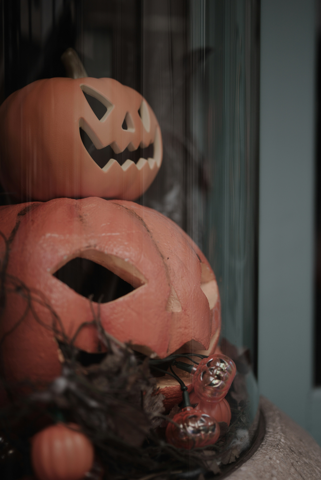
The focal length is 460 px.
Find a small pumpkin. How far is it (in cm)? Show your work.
Position in the image: (192, 429)
Edges: (165, 431), (219, 427)
Apparent size = √((219 - 165)² + (431 - 427)²) = 54 px
True size ≈ 3.5 cm
Distance from the camera = focal length · true size / apparent size = 460 · 3.5 / 54 = 29.8 cm
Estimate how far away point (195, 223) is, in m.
0.418
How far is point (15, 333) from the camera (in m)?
0.293
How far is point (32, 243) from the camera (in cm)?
30.5
